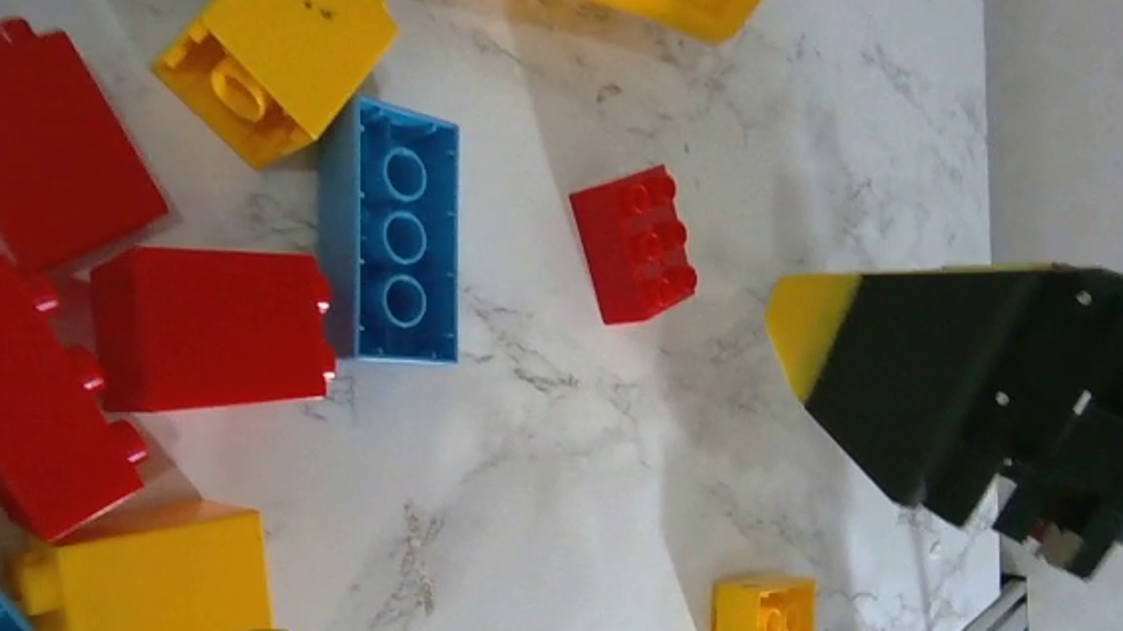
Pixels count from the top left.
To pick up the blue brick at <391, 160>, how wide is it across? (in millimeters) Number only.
35

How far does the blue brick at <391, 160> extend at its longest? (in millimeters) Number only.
63

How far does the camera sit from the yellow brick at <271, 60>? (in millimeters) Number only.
163

